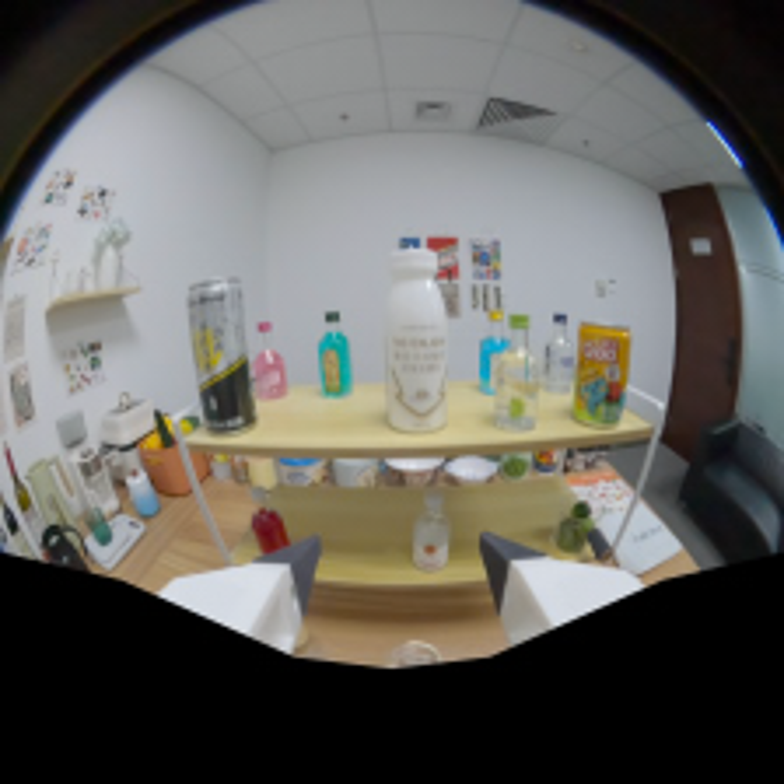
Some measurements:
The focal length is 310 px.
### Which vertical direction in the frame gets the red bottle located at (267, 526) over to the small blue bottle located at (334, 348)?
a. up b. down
a

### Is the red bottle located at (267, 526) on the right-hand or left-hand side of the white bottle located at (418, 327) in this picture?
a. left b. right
a

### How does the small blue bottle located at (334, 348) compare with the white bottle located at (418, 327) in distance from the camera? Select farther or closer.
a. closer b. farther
b

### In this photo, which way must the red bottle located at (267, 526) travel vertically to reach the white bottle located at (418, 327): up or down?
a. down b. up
b

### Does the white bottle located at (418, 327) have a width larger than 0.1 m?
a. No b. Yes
a

